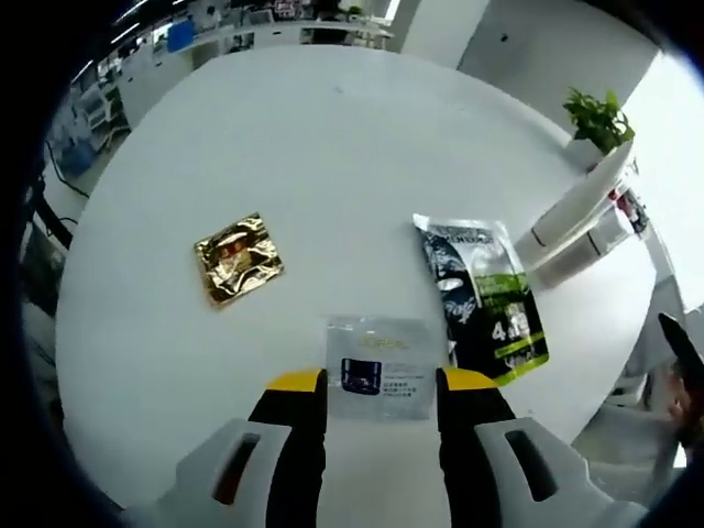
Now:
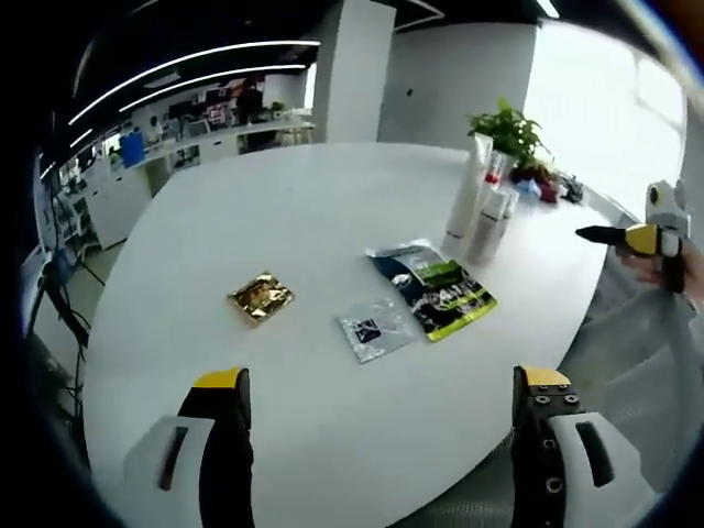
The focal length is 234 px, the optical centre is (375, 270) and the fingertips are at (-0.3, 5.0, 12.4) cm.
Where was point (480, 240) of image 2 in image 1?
[568, 262]
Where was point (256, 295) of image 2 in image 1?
[230, 252]
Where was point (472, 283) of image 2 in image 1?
[534, 319]
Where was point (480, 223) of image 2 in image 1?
[578, 245]
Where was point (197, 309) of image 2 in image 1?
[160, 260]
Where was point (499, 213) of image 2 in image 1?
[606, 249]
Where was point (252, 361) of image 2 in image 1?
[199, 363]
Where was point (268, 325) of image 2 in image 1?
[236, 308]
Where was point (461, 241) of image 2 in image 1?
[542, 249]
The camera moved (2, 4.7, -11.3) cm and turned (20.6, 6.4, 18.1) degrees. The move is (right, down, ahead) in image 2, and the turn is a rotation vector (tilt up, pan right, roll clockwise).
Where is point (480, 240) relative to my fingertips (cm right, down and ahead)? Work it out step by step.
Same point in image 1: (568, 262)
Lens distortion: too large to triangulate
Estimated depth ≈ 30.9 cm
Right of the camera ≈ 15.1 cm
Down from the camera ≈ -4.4 cm
From the fingertips = (right, down, depth) − fingertips = (15.1, -4.4, 30.9) − (-0.3, 5.0, 12.4) = (15.4, -9.4, 18.5) cm
Would closing now pinch that exact spot? no
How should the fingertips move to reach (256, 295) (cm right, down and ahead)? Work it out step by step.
Same point in image 1: (230, 252)
Lens distortion: large, but it mostly cancels out here
Without the rotation = (230, 252) rotated by (-20.6, -6.4, -18.1) degrees = (194, 399)
Shift in y = 399 − 295 = 104 px
Pixels from centre = 399 − 270 = 129 px
Depth = (focal length × move down − pixels from centre × move ahead) ÷ shift = (234 × 4.7 − 129 × (-11.3)) ÷ 104 = (1099.8 − (-1457.7)) ÷ 104 = 2557.5 ÷ 104 = 24.6 cm
Right of the camera ≈ -13.9 cm
Down from the camera ≈ 2.8 cm
From the fingertips = (right, down, depth) − fingertips = (-13.9, 2.8, 24.6) − (-0.3, 5.0, 12.4) = (-13.6, -2.2, 12.2) cm
Would closing now pinch that exact spot? no
